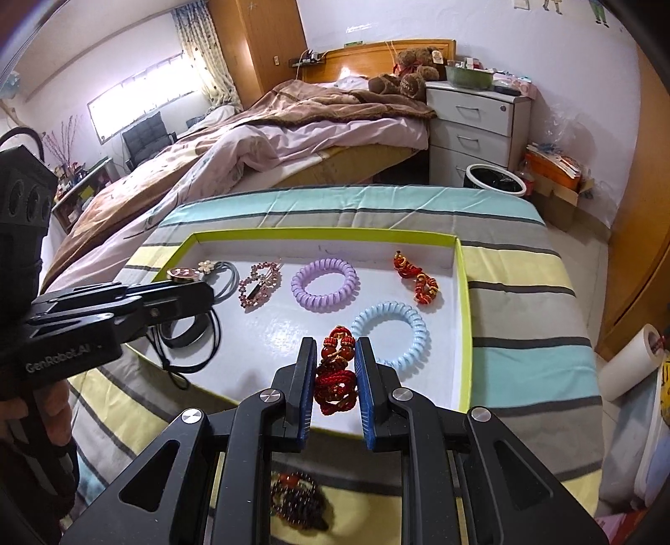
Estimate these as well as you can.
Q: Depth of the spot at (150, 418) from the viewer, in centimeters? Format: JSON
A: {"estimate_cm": 15.1}
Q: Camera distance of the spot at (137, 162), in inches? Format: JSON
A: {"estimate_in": 68.5}
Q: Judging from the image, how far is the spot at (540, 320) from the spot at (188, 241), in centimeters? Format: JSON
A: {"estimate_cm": 35.5}
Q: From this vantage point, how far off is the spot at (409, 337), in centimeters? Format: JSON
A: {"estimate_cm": 17.0}
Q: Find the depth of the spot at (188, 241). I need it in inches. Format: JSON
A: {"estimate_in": 10.3}
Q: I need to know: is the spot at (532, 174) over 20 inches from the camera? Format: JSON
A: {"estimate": true}
